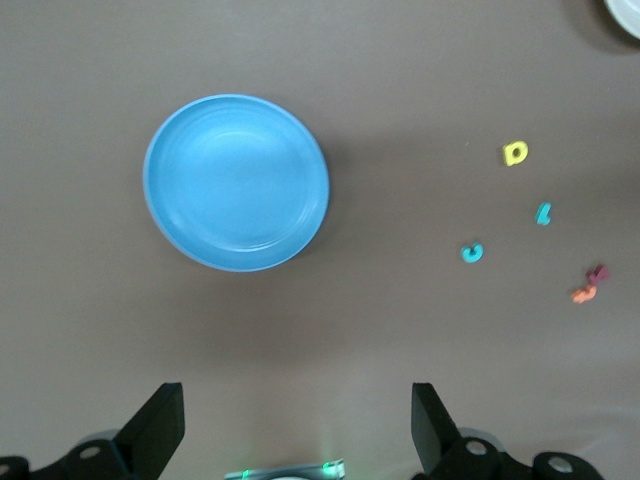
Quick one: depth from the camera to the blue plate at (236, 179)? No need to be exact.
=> 43 cm
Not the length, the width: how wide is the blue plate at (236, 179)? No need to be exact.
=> 20 cm
